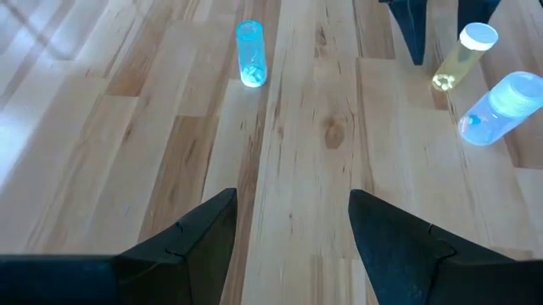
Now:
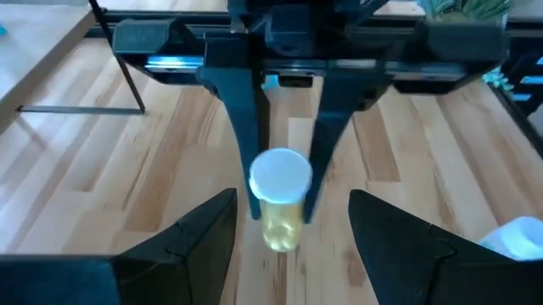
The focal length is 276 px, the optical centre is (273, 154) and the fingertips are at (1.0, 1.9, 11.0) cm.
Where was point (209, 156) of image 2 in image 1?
[194, 30]
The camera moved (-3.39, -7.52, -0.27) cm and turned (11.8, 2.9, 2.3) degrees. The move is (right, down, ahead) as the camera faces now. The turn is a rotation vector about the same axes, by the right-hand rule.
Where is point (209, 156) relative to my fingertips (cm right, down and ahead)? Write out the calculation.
In image 1: (194, 30)
Lens distortion: small
Corrected for the turn = (194, 30) rotated by (-11.8, -2.9, -2.3) degrees = (181, 95)
Disparity in y = 95 - 156 = -61 px
Pixels from centre = 95 - 154 = -59 px
Depth = (focal length * move down - pixels from centre * move ahead) / disparity = (276 * (-7.52) - (-59) * (-0.27)) / (-61) = (-2075.52 - 15.93) / (-61) = -2091.45 / (-61) = 34.3 cm
Right of the camera = (x - centre x) * depth / focal length = (209 - 273) * 34.3 / 276 = -8.0 cm
Down from the camera = (y - centre y) * depth / focal length = (156 - 154) * 34.3 / 276 = 0.2 cm
From the fingertips = (right, down, depth) - fingertips = (-8.0, 0.2, 34.3) - (1.0, 1.9, 11.0) = (-9.0, -1.7, 23.3) cm
Between the fingers? no
